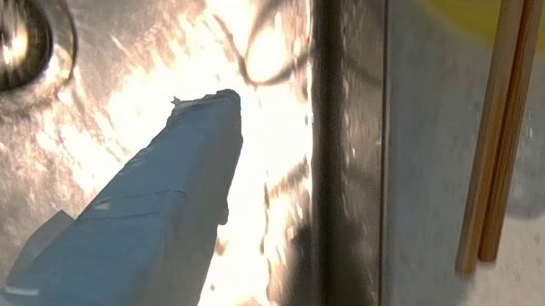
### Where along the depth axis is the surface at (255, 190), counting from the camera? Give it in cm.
47.4 cm

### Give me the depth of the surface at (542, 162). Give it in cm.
25.1 cm

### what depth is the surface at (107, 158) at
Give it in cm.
47.8 cm

